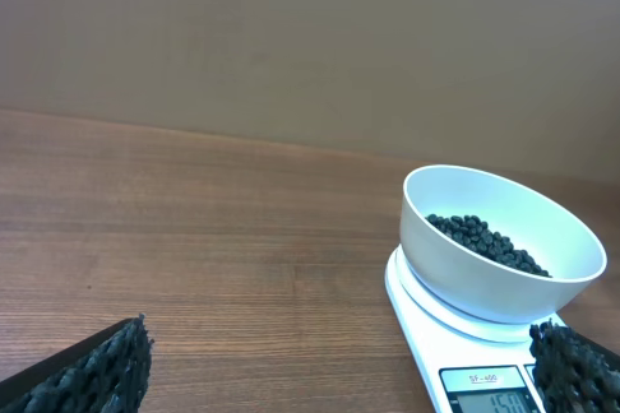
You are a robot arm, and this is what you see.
I need the width of the white bowl. Tell me briefly. -> Close to 5.3 inches.
Range to the scale? Tell me briefly. -> Close to 12.2 inches.
How far does the white bowl at (508, 296) sit from the scale at (471, 349)? Tell me briefly. -> About 2.3 inches, straight-line.
